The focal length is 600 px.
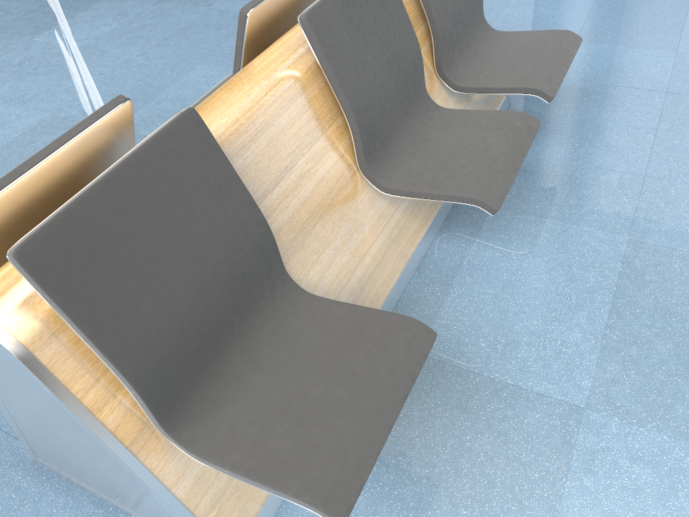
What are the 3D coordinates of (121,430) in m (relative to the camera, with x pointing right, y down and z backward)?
(-0.44, 0.34, -1.19)

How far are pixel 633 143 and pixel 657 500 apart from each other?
1.55 meters

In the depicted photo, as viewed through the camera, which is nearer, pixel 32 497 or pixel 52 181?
pixel 52 181

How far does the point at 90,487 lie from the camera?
1590 mm

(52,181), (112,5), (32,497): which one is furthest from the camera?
(112,5)

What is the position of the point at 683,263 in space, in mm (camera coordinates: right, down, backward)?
(1122, 17, -1973)

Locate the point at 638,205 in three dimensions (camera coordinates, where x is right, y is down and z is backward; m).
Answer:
(1.09, -0.19, -2.20)

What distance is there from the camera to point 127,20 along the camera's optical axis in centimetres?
416

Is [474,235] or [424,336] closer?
[424,336]

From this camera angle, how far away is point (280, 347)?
4.66ft

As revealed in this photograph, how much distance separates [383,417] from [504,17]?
2.99 meters

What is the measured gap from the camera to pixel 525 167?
245cm

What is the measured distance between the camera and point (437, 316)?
1.93 meters

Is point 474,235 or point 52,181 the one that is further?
point 474,235

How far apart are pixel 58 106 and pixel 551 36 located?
2.59 meters

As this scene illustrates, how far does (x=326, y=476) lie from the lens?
45.1 inches

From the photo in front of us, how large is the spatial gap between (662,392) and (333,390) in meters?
0.97

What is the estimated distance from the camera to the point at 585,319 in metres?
1.85

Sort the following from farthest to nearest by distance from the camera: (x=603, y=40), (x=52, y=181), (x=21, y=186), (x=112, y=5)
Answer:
(x=112, y=5) → (x=603, y=40) → (x=52, y=181) → (x=21, y=186)

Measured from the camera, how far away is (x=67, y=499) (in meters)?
1.61

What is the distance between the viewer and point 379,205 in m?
1.92

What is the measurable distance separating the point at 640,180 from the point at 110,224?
6.54 ft

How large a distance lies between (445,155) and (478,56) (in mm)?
704
